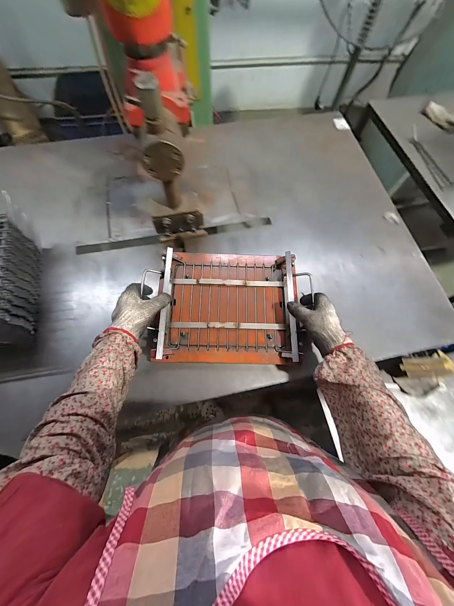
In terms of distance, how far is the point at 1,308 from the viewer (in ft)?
1.435

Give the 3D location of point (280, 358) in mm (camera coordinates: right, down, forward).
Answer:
(109, 114, 486)

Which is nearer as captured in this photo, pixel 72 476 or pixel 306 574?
pixel 306 574

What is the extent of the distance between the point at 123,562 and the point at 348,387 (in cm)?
35.0

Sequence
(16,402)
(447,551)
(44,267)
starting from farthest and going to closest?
1. (44,267)
2. (16,402)
3. (447,551)

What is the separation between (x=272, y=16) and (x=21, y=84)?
71.75 inches

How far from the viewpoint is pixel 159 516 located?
7.84 inches

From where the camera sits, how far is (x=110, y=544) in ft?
0.594

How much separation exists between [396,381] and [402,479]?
0.406 metres

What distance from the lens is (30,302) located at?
0.517 m

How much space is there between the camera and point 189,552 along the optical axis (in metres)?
0.173

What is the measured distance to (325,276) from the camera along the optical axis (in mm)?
580

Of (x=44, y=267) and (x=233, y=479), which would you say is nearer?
(x=233, y=479)

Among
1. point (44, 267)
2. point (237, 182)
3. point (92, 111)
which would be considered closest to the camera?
point (44, 267)

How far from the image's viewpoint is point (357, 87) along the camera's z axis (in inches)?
73.95

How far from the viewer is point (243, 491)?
0.737 ft

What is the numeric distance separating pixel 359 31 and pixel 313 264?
1.044 metres

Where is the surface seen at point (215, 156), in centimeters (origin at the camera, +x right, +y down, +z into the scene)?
(-3.4, -43.2, 70.2)

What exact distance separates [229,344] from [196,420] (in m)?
0.897

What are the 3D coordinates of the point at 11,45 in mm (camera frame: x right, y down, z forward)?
(-1388, -1654, 1531)

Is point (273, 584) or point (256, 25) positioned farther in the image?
point (256, 25)

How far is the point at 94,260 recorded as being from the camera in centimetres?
58.1

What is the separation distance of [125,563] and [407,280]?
2.228ft
